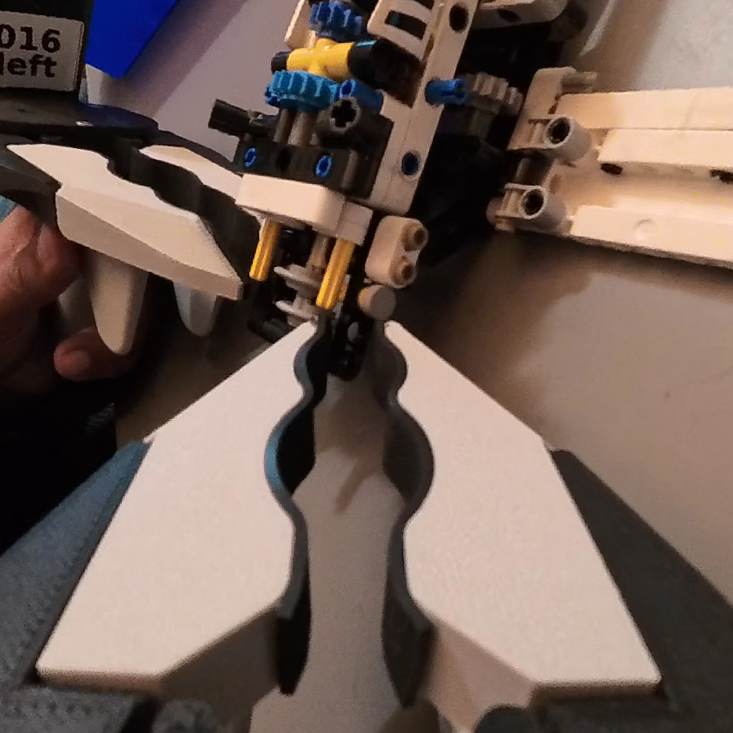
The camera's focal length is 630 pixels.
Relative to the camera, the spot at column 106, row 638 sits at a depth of 0.07 metres.
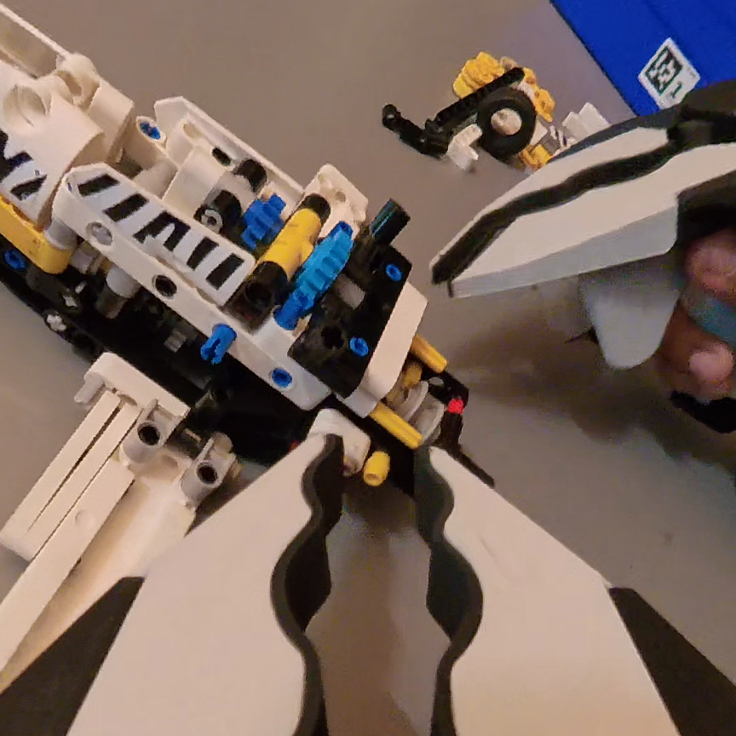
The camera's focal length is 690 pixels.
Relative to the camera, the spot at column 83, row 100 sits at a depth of 0.17 metres.
